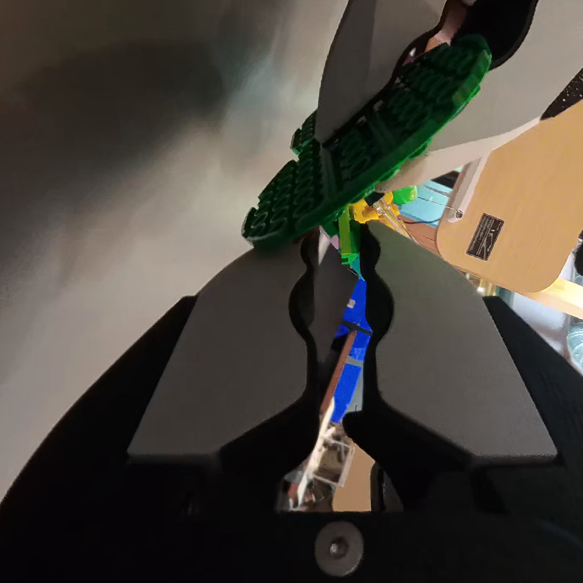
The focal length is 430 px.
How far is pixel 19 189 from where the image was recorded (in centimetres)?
8.0

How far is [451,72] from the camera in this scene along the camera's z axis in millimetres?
91

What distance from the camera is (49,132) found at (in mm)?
80

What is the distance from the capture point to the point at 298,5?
0.153 m

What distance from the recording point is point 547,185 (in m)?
0.619

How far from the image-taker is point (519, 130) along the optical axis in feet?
0.390

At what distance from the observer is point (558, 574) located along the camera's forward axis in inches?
1.87
